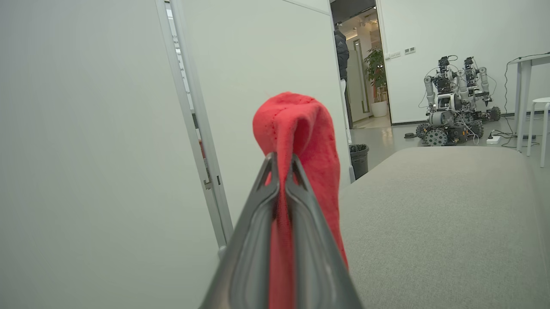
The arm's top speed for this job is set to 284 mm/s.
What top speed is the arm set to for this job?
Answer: 284 mm/s
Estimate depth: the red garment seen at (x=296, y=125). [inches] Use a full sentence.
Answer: From the look of it, the red garment seen at (x=296, y=125) is 4 in from the camera.
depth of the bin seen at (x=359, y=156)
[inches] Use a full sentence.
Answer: The camera is separated from the bin seen at (x=359, y=156) by 59 in.
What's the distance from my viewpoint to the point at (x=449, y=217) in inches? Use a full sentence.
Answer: In camera coordinates, the point at (x=449, y=217) has a depth of 19 in.
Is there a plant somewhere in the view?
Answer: Yes, beyond the doorway.
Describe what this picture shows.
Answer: A gripper holds up a piece of red fabric beside a grey surface and a pale panel, with wheeled robots, a doorway and a plant in the background.
